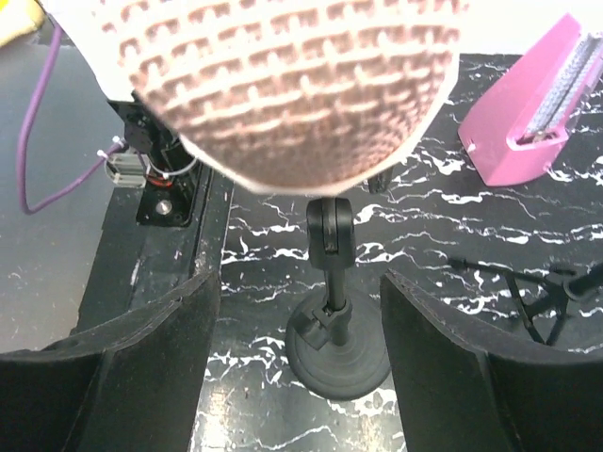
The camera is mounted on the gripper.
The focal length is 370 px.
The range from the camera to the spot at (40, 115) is 56 cm.
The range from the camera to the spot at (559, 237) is 45 cm.
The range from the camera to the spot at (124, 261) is 45 cm.
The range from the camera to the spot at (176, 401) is 10 cm.
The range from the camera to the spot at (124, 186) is 50 cm.
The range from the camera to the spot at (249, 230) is 46 cm.
